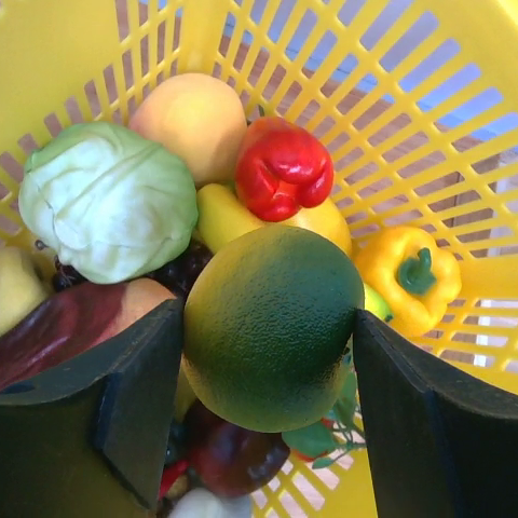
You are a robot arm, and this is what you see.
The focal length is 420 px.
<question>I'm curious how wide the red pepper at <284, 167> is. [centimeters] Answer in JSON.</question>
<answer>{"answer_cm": 6.3}</answer>
